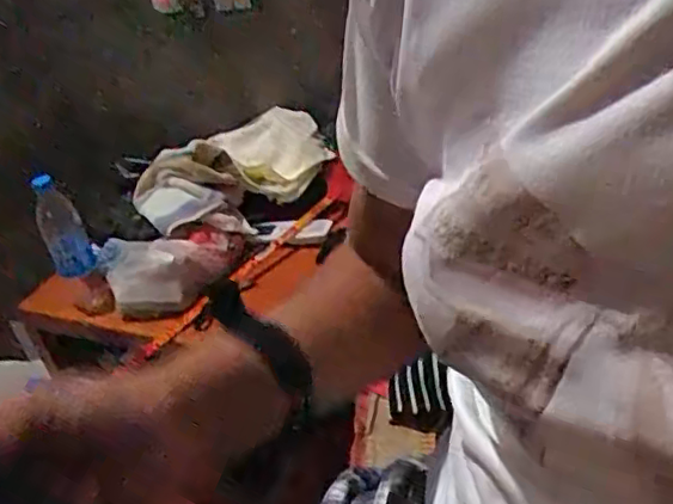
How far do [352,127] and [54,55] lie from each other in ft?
3.279

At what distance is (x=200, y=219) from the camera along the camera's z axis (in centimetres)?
112.9

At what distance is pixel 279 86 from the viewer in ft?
4.314

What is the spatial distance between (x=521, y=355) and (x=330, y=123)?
1.102 m

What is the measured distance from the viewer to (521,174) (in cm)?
19.7

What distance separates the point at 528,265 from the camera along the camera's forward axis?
0.686 feet

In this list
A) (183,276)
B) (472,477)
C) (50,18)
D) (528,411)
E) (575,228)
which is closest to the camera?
(575,228)

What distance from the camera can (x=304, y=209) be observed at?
121.4 cm

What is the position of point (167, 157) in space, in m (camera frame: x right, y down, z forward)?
(-0.301, -0.170, 1.245)

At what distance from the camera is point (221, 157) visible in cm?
121.2

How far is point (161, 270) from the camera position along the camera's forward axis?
1064mm

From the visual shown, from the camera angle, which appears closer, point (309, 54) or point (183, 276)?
point (183, 276)

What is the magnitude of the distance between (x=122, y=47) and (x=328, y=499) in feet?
3.342

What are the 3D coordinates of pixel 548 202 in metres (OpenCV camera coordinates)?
(0.056, -0.013, 0.191)

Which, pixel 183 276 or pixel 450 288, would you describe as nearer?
pixel 450 288

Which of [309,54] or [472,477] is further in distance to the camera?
[309,54]

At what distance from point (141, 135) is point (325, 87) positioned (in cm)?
35.1

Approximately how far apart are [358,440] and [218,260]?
0.490m

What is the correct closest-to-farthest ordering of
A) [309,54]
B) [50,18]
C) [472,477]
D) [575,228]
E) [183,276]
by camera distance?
[575,228] → [472,477] → [183,276] → [50,18] → [309,54]

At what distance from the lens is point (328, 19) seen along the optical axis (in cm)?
132.7

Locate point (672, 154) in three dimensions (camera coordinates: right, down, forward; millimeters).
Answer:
(74, -22, 161)

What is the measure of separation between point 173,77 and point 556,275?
122.5 cm

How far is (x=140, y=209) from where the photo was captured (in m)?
1.196
